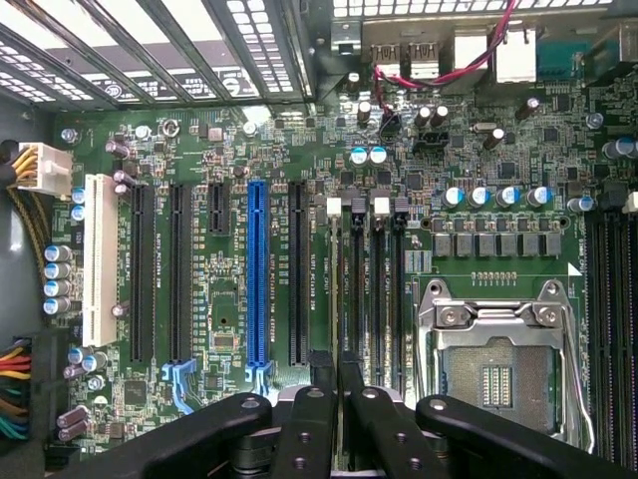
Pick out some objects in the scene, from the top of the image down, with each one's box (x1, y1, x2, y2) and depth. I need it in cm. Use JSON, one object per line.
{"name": "cylindrical capacitor", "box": [514, 97, 540, 121], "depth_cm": 18.3}
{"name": "cylindrical capacitor", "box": [430, 106, 449, 128], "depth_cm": 18.6}
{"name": "cylindrical capacitor", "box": [483, 128, 505, 150], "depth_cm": 18.4}
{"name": "cylindrical capacitor", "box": [105, 140, 130, 159], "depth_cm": 20.3}
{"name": "white expansion slot", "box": [83, 175, 118, 347], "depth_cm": 19.4}
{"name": "black expansion slot", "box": [288, 181, 310, 366], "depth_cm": 19.8}
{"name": "black expansion slot", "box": [168, 185, 192, 363], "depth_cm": 20.4}
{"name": "black expansion slot", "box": [130, 185, 156, 362], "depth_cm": 20.4}
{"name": "cylindrical capacitor", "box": [495, 187, 519, 208], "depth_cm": 18.6}
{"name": "cylindrical capacitor", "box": [467, 187, 490, 209], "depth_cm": 18.8}
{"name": "cylindrical capacitor", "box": [442, 187, 465, 209], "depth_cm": 18.8}
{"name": "cylindrical capacitor", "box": [526, 187, 551, 208], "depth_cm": 18.5}
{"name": "cylindrical capacitor", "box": [567, 197, 594, 213], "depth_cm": 18.5}
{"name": "cylindrical capacitor", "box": [44, 245, 72, 262], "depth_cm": 20.2}
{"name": "cylindrical capacitor", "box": [44, 262, 71, 279], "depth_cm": 20.2}
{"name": "cylindrical capacitor", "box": [44, 279, 72, 297], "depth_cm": 20.1}
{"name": "cylindrical capacitor", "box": [43, 296, 72, 315], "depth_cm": 20.0}
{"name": "cylindrical capacitor", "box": [82, 351, 108, 372], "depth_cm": 20.0}
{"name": "cylindrical capacitor", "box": [57, 405, 89, 428], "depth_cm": 20.2}
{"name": "cylindrical capacitor", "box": [58, 420, 89, 442], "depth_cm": 20.2}

